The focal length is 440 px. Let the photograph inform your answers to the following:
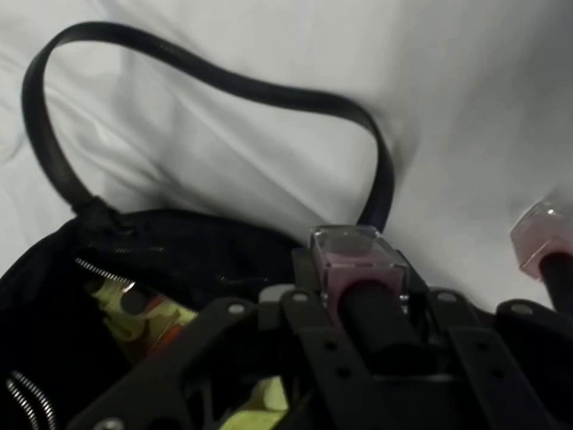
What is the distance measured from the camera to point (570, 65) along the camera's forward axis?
0.232m

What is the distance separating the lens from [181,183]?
0.331 m

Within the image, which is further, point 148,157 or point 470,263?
point 148,157

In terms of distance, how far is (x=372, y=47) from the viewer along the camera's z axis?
25.7 cm

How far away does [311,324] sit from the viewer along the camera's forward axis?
113mm

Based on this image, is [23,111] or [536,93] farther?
[536,93]

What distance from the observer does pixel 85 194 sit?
0.750ft

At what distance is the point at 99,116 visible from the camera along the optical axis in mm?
328

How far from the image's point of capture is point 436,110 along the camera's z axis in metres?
0.262

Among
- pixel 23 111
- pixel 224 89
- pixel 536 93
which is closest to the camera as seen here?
pixel 23 111

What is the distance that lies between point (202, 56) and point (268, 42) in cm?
4.8

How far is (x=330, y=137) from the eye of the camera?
0.287 m

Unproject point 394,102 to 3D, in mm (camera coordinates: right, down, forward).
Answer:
(65, -68, 266)

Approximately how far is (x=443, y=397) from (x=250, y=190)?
0.788 ft

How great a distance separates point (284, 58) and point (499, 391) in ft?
0.773

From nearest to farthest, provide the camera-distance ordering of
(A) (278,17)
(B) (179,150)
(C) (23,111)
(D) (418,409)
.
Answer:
(D) (418,409), (C) (23,111), (A) (278,17), (B) (179,150)

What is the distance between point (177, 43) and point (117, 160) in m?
0.105

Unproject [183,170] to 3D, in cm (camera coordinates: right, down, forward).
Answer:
(-7.8, -3.4, 32.7)

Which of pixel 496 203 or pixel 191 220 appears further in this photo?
pixel 496 203

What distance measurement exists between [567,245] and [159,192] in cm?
26.8

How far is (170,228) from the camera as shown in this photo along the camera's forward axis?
25.4 cm

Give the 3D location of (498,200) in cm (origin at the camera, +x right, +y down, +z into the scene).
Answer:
(12.9, -0.9, 27.2)

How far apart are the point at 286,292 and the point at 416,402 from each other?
0.050m
